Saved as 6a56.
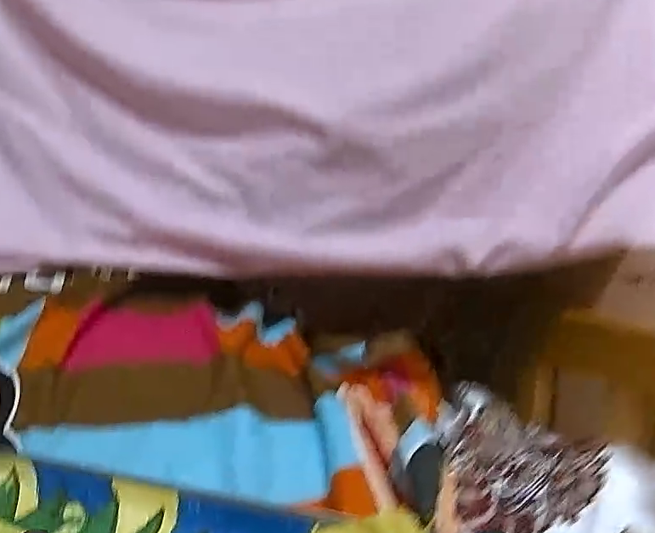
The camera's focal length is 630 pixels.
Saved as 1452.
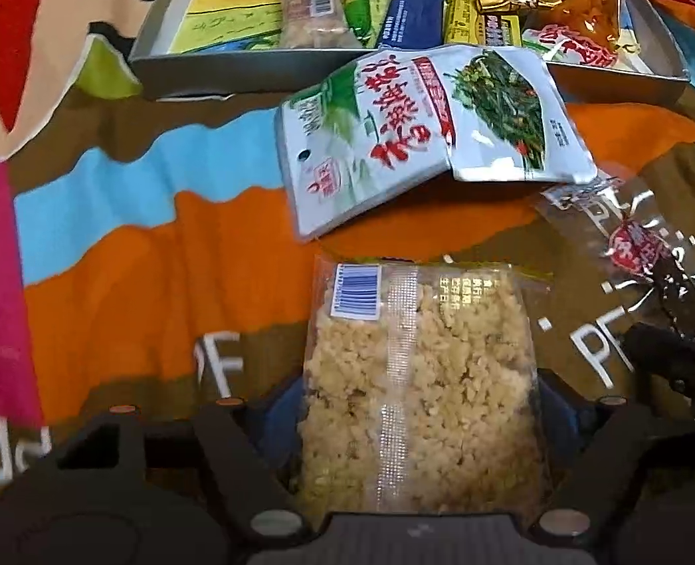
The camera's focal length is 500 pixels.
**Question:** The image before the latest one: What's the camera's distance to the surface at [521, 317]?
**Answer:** The surface at [521, 317] lies at roughly 0.706 meters from the camera.

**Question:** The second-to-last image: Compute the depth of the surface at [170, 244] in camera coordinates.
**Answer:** The distance between the camera and the surface at [170, 244] comes out to 0.647 meters.

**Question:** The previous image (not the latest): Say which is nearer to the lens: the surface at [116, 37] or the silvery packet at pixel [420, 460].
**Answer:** Between the surface at [116, 37] and the silvery packet at pixel [420, 460], the lens is nearest to the silvery packet at pixel [420, 460].

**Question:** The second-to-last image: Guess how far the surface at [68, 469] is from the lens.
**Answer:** The surface at [68, 469] has a depth from the camera of 0.434 meters.

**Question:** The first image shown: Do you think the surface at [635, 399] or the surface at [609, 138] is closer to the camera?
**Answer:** Weighing the surface at [635, 399] against the surface at [609, 138] for camera distance, the nearer is the surface at [635, 399].

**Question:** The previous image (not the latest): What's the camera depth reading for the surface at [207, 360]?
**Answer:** The range from the camera to the surface at [207, 360] is 0.551 meters.

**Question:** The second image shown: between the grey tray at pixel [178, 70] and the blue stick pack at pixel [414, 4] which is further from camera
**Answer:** Comparing how far the grey tray at pixel [178, 70] and the blue stick pack at pixel [414, 4] are from the camera, the farther is the blue stick pack.

